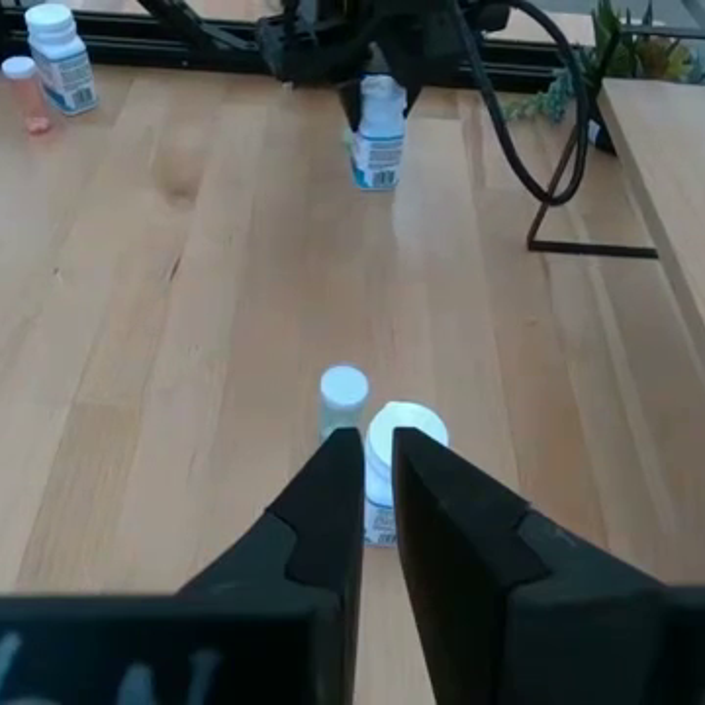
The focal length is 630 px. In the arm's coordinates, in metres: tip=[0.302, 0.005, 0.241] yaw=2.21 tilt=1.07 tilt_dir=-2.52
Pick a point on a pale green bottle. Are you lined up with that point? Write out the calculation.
Pale green bottle: pixel (343, 400)
Spot straight below the gripper: below the picture
Gap right in the picture ≈ 0.004 m
Gap up in the picture ≈ 0.144 m
Picture right, in the arm's axes = (cos(yaw), sin(yaw)) = (cos(2.21), sin(2.21)) = (-0.597, 0.803)
Picture up, in the arm's axes = (-sin(yaw), cos(yaw)) = (-0.803, -0.597)
Move = gap right × picture right + gap up × picture up = 0.004 × (-0.597, 0.803) + 0.144 × (-0.803, -0.597) = (-0.118, -0.083) m
Goal = tip + move = (0.302, 0.005) + (-0.118, -0.083) = (0.184, -0.078) m
Length of the move = √((-0.118)² + (-0.083)²) = 0.144 m
Lined up (within 0.02 m)? 0.144 ≥ 0.02, so no
